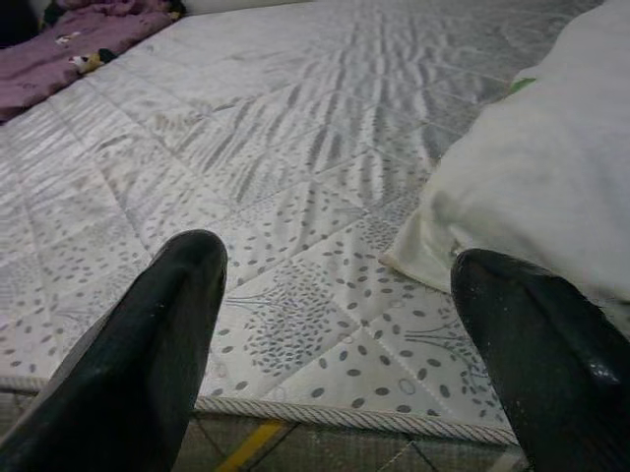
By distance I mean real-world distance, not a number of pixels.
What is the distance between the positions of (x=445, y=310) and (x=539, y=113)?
0.499 feet

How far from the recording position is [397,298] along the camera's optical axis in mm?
318

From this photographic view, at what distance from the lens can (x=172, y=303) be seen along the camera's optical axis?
0.069m

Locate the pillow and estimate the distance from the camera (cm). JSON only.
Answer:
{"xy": [531, 188], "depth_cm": 24.6}

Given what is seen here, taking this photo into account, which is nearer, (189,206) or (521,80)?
(521,80)

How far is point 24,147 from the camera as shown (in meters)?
0.679

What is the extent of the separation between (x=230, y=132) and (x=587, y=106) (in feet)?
1.539

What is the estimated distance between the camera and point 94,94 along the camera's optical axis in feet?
2.787

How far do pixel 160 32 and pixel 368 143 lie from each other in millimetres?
1030

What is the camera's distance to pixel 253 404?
0.876 ft

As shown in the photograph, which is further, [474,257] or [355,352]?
[355,352]

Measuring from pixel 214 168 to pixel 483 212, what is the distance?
0.362 metres

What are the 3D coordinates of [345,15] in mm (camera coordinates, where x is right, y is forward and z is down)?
(78, 1079, -595)

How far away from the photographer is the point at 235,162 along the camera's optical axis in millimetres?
526

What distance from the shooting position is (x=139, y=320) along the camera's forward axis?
64mm

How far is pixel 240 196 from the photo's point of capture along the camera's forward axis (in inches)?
18.24

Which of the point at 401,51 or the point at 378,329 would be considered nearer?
the point at 378,329

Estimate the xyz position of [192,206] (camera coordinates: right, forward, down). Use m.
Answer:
(-0.142, 0.459, -0.032)
